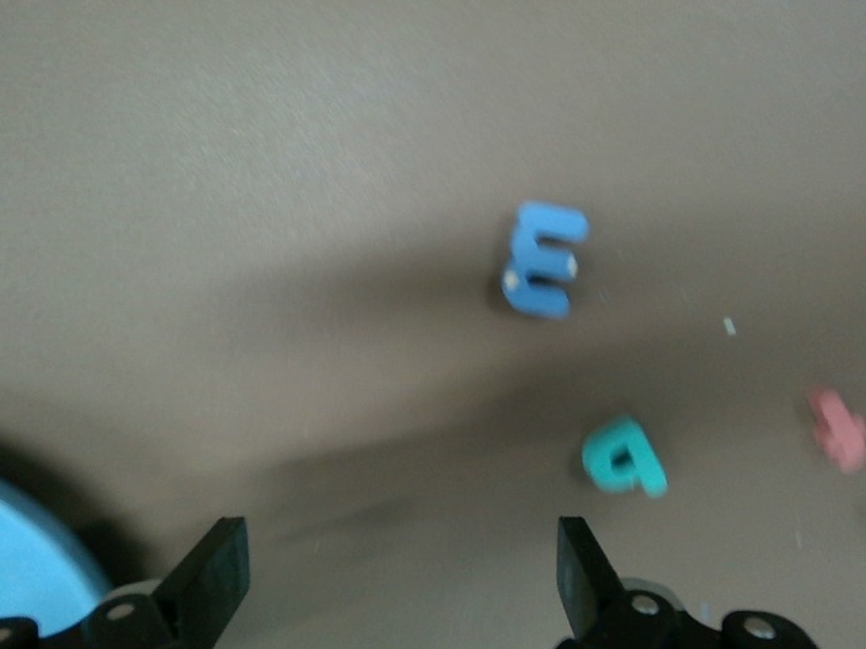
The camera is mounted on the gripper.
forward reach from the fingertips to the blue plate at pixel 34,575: 0.025 m.
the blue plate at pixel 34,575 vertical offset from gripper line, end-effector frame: 0.031 m down.
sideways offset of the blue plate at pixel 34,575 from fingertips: 0.138 m to the left.
